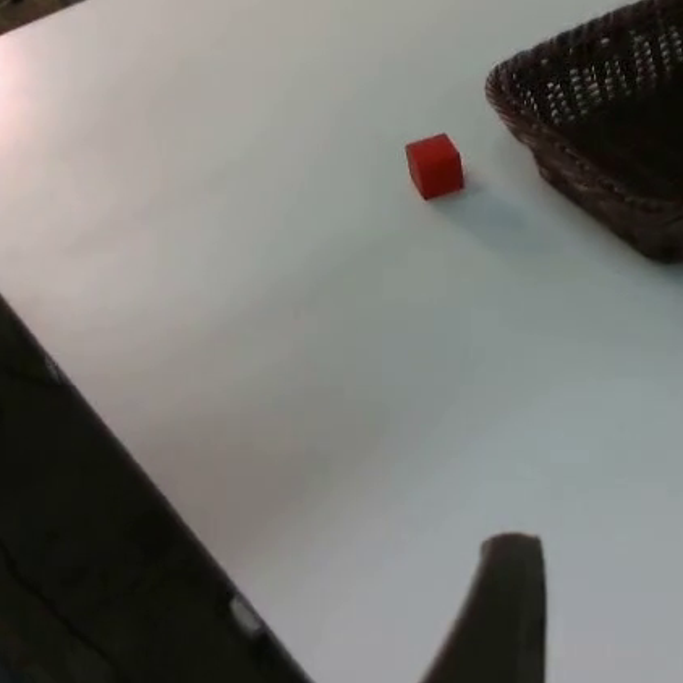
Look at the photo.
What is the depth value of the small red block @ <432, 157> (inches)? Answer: 25
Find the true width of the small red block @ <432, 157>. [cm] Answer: 3
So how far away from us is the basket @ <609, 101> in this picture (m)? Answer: 0.68
